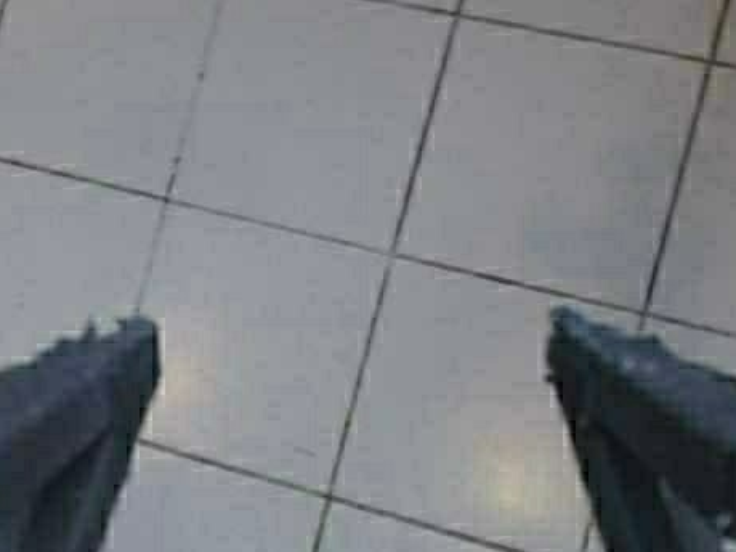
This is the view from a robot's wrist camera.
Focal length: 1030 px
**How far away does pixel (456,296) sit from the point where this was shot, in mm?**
1146 mm.

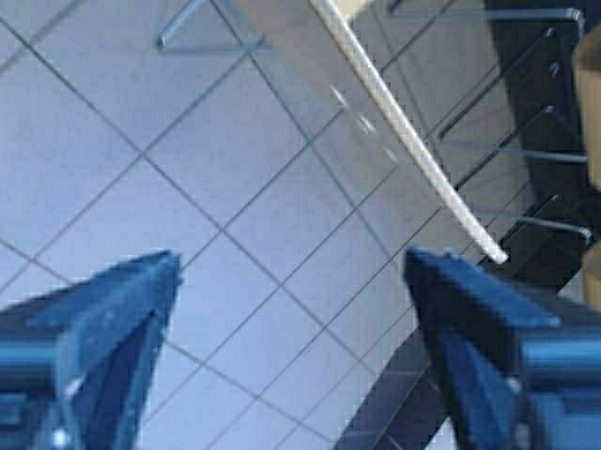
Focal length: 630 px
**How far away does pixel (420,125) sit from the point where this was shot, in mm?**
1593 mm.

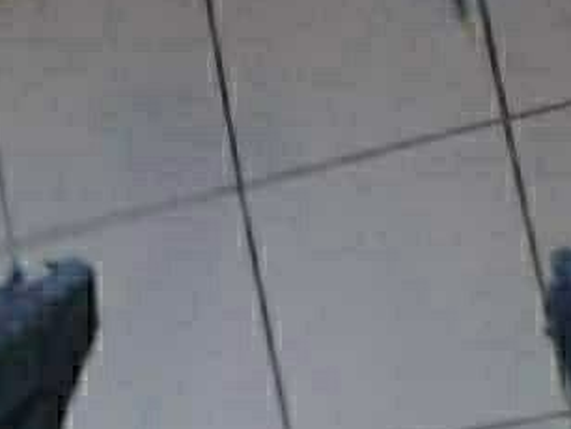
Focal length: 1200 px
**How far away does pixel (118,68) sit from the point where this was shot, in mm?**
1296 mm.

